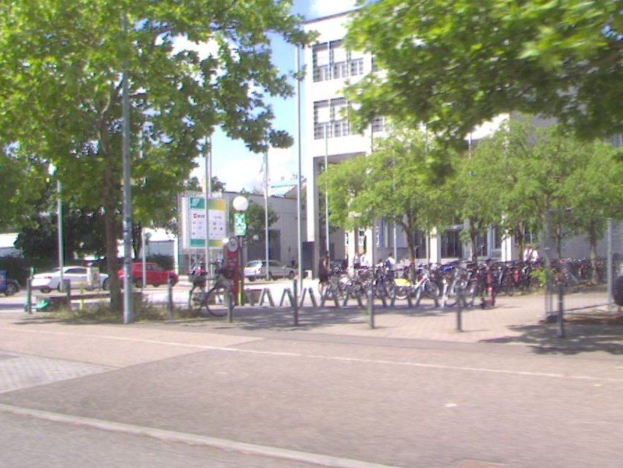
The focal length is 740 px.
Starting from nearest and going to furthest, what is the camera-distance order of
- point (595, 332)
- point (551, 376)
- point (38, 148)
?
point (551, 376) → point (595, 332) → point (38, 148)

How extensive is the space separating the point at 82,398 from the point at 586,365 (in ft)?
18.0

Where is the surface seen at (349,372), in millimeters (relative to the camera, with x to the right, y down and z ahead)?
(454, 1517, 8398)

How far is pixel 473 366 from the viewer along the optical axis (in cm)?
840

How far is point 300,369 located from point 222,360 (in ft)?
4.49

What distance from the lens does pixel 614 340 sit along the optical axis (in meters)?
9.82

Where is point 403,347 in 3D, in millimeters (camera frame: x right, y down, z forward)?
(1282, 1519, 10110)

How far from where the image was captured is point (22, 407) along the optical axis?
24.7 feet

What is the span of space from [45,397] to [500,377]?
4.74 metres

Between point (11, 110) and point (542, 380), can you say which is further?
point (11, 110)

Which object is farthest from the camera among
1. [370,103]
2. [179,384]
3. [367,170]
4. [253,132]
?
[367,170]

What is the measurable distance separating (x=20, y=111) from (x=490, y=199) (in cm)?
1933

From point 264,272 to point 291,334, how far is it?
4235 centimetres

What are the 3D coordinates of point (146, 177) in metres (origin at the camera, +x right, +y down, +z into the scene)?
(-3.74, -1.24, 17.70)

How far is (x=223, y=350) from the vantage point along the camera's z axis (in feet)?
34.6

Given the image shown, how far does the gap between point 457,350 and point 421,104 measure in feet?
11.1

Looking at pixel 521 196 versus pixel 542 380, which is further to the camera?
pixel 521 196

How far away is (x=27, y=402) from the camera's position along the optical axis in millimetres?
7705

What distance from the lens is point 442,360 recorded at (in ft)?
29.4

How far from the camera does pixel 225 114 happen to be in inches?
706

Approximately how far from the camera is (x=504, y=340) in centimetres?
1033

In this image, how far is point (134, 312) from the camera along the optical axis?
15.3 m

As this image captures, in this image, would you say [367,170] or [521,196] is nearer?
[521,196]
